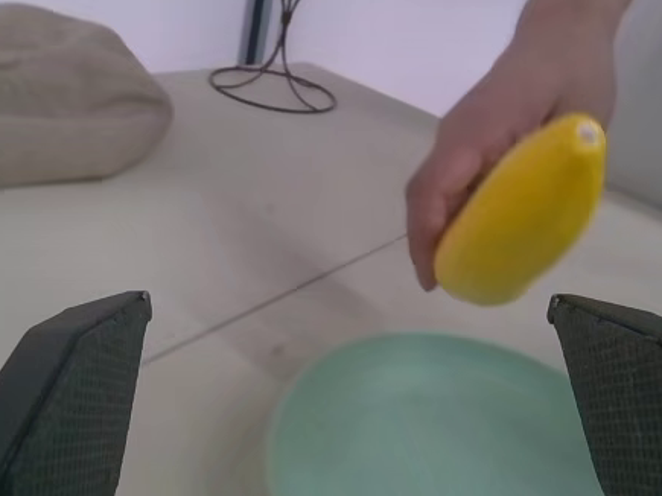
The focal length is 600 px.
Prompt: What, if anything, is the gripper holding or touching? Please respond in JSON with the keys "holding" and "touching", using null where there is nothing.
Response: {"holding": null, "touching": null}

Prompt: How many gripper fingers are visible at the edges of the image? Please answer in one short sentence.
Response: Two gripper fingers are visible.

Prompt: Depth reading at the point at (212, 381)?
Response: 293 mm

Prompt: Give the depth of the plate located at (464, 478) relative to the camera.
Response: 264 mm

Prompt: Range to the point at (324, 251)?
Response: 436 mm

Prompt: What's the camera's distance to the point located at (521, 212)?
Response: 214 mm

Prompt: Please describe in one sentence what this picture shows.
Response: A human hand holds a yellow, elongated, fruit-like object above a pale green plate or shallow dish on a light surface, with a beige fabric item and a dark wire stand in the background.

